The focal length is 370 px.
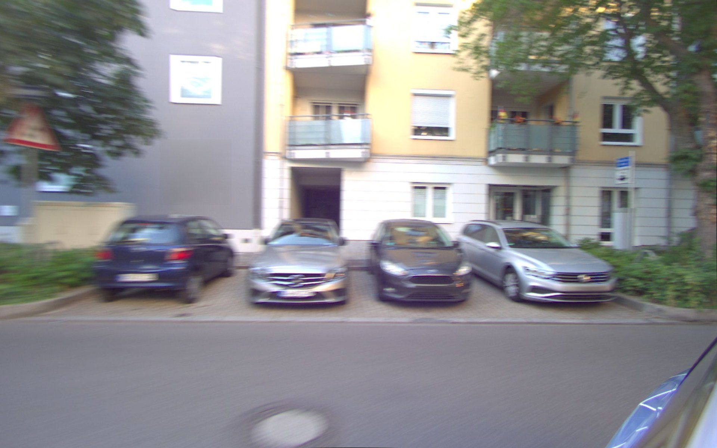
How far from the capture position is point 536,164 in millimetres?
12675

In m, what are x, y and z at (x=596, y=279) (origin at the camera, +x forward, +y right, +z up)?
(6.46, 4.23, -1.01)

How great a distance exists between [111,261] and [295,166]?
7204mm

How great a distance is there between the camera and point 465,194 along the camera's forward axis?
12.7 meters

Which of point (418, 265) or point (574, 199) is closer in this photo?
point (418, 265)

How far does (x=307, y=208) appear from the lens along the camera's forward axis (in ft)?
68.1

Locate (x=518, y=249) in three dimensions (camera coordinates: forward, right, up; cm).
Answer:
(735, 327, -58)

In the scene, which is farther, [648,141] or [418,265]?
[648,141]

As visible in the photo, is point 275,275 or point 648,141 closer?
point 275,275

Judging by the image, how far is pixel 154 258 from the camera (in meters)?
6.22

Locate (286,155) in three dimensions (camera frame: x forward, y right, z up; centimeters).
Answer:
(1217, -222, 202)

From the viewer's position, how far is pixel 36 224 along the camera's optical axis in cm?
880

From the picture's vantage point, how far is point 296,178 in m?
14.8

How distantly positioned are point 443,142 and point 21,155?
11.4 meters

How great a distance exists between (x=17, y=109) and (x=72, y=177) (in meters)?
2.61

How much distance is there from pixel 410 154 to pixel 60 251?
9.63 m

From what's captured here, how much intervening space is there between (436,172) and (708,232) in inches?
277

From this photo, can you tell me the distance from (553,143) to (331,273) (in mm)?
9263

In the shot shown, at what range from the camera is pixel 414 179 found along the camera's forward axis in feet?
41.2

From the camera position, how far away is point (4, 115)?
23.9 ft

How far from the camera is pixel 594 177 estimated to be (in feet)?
42.2
